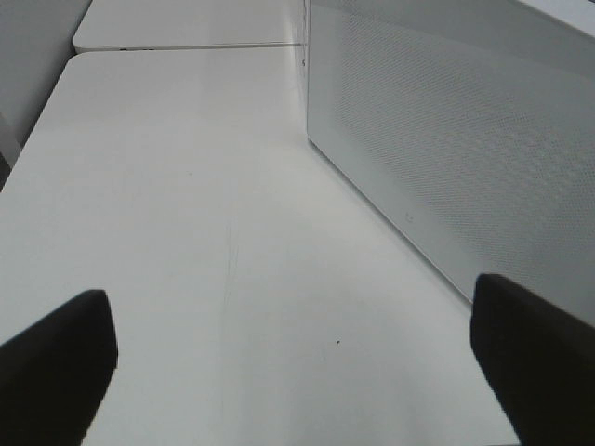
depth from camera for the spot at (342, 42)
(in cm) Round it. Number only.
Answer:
40
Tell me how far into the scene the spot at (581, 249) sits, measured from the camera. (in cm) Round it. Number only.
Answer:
28
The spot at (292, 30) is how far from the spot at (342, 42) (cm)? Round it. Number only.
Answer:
35
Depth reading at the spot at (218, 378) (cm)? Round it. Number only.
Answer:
36
